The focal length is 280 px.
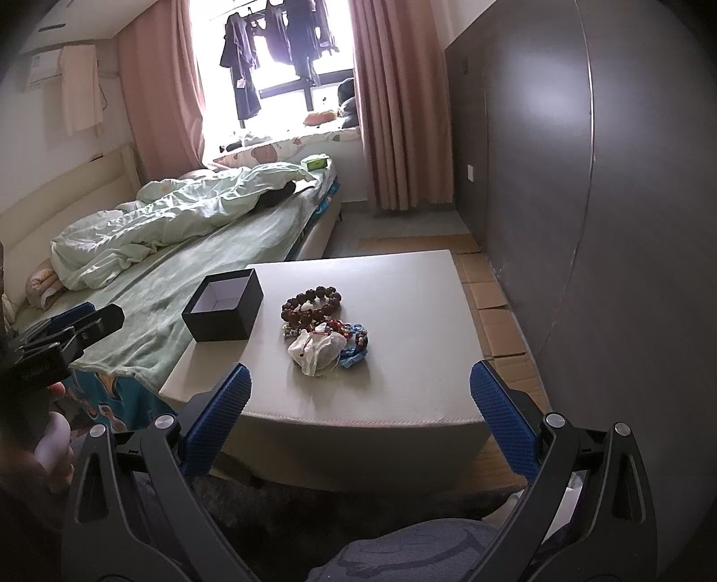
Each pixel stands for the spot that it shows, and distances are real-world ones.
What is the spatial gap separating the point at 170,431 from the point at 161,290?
671mm

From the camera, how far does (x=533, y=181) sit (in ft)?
2.292

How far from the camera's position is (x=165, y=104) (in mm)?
1445

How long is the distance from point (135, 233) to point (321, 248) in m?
0.873

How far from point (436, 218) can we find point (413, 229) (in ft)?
0.789

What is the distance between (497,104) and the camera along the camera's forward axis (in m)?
0.814

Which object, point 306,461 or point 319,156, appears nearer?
point 306,461

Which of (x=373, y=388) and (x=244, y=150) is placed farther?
(x=244, y=150)

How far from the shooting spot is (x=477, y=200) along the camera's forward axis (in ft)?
4.396

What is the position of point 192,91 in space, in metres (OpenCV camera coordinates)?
(-1.278, -1.499, 1.410)

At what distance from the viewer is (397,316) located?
1.308 ft

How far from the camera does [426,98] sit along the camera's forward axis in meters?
1.415

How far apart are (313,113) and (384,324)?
98.62 inches

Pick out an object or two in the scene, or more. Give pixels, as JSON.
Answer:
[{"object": "box", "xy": [223, 310]}]

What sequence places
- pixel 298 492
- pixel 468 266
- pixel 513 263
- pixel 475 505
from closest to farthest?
pixel 475 505, pixel 298 492, pixel 513 263, pixel 468 266

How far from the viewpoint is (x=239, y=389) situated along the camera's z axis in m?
0.096

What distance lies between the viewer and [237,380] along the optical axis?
9.7cm

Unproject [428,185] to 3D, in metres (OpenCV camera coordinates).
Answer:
(0.483, -0.709, 1.781)
